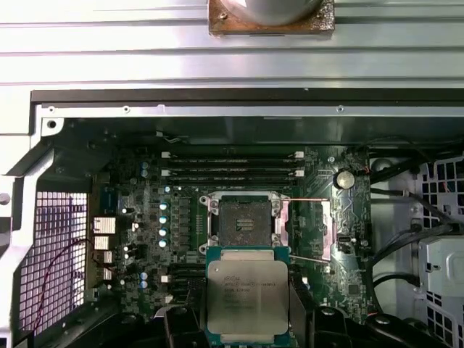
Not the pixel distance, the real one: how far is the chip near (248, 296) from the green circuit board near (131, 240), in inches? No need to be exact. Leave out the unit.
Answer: 8
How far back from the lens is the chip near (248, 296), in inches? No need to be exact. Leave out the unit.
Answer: 6
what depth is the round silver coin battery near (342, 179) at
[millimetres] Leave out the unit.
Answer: 322
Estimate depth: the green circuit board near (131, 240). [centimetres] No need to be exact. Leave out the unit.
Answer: 33
